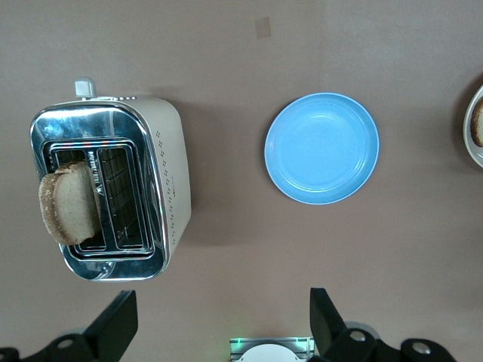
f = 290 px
> Which way is the blue plate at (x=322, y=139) from the fingertips, left or right, and how far? Tell me briefly.
Maybe 5.9 in to the right.
> Required end-effector translation to the toaster? Reply in plain English.
To get to the toaster: 5.0 in to the left, 3.9 in up and 7.6 in forward.
> how far do I still have to push forward to be even with the slice at (x=66, y=195)
Tell me briefly.
7.3 in forward.
> Tell me whether the slice at (x=66, y=195) is above or below the gripper axis in the wrist view, and how far. Answer in a sentence.
Moving 1.3 in up aligns it.
> lateral offset of the slice at (x=66, y=195) from the gripper fingers? Tell me briefly.
Approximately 7.9 in to the left.
> What's the along-axis gap between the gripper tips and the blue plate? Tell me briefly.
14.5 in along the approach axis.
